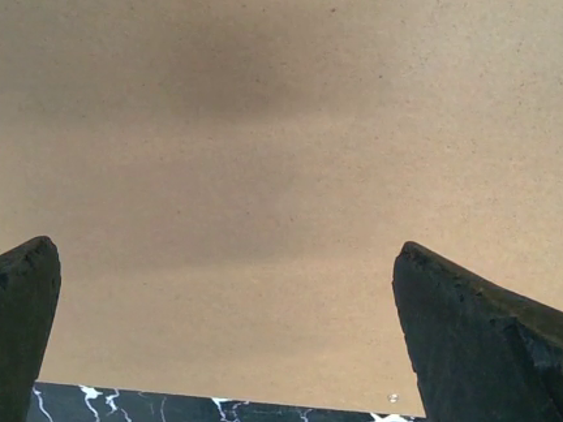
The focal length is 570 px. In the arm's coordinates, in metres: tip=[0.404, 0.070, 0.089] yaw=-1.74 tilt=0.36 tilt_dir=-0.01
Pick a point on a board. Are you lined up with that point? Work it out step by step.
Board: at (278, 98)
Going straight down, the gripper lands at: (237, 141)
Gap right in the picture: about 0.013 m
Gap up in the picture: about 0.017 m
Picture right, in the arm's axes = (cos(yaw), sin(yaw)) = (cos(-1.74), sin(-1.74)) = (-0.168, -0.986)
Picture up, in the arm's axes = (-sin(yaw), cos(yaw)) = (0.986, -0.168)
Move = gap right * picture right + gap up * picture up = 0.013 * (-0.168, -0.986) + 0.017 * (0.986, -0.168) = (0.015, -0.016) m
Goal = tip + move = (0.404, 0.070) + (0.015, -0.016) = (0.419, 0.054) m
Distance to move = sqrt(0.015^2 + (-0.016)^2) = 0.022 m
Lined up (within 0.02 m)? 0.022 >= 0.02, so no
